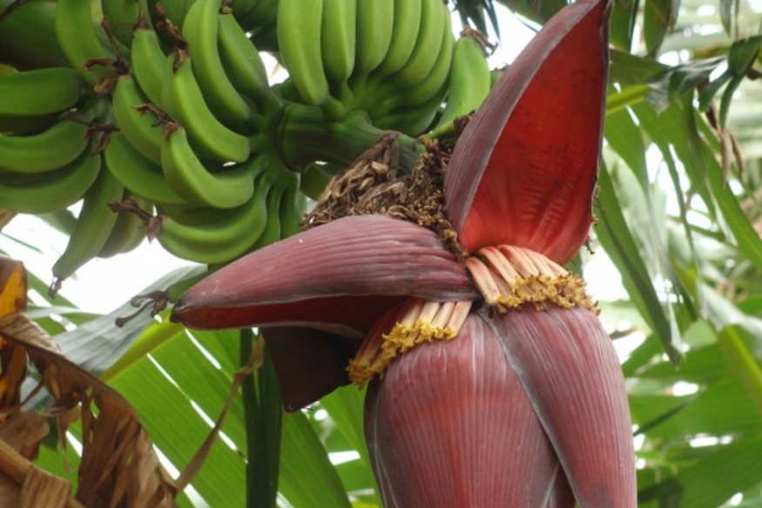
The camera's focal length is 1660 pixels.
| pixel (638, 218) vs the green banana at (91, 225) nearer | green banana at (91, 225) |
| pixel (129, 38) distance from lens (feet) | 4.3 |
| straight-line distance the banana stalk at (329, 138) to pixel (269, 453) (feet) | 1.3 |
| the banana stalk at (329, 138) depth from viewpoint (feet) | 4.0 |
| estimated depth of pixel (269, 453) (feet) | 5.0 |
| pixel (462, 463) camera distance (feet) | 3.2 |
